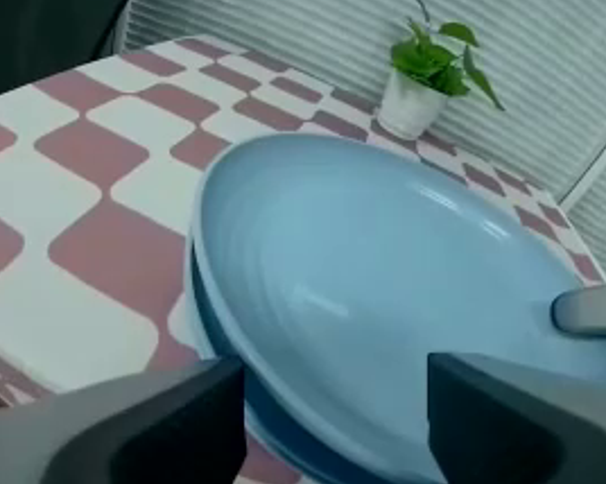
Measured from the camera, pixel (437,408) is 9cm away.
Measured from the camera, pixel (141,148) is 28cm away.
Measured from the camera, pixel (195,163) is 29cm away.
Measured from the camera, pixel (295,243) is 19cm away.
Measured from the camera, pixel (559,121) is 56cm away.
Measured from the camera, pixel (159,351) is 17cm away.
